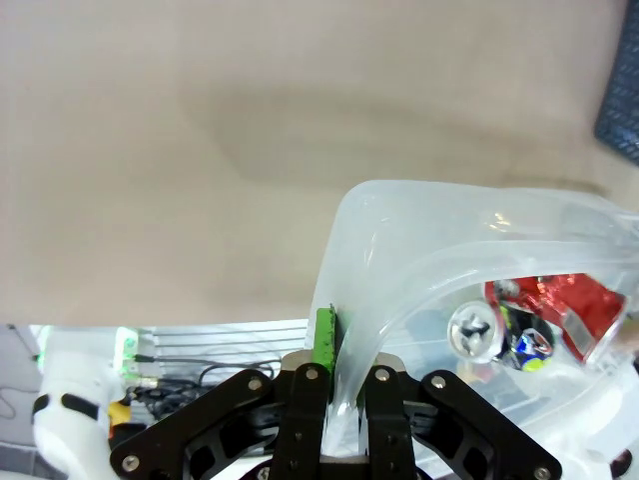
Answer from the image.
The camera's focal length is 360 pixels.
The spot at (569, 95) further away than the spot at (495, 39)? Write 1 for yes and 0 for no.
1
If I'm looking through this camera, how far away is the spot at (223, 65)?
about 25.1 centimetres
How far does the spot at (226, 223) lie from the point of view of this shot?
about 33.3 centimetres
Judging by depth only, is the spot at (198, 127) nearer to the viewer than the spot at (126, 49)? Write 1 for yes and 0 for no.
0
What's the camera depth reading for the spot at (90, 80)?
about 22.4 centimetres
